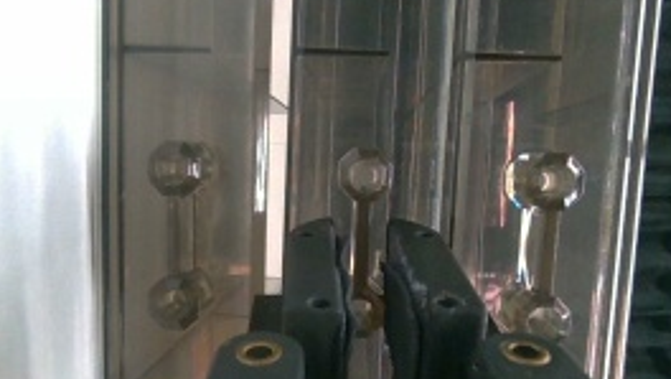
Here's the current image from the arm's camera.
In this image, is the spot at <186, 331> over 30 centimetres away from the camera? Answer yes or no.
no
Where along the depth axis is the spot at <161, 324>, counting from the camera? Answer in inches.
4.0 inches
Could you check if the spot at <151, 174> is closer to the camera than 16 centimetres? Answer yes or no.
yes
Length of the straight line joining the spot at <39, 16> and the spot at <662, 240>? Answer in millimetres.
2391 millimetres
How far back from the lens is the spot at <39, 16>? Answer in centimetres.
8.9 centimetres
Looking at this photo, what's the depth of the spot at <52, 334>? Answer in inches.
3.7 inches
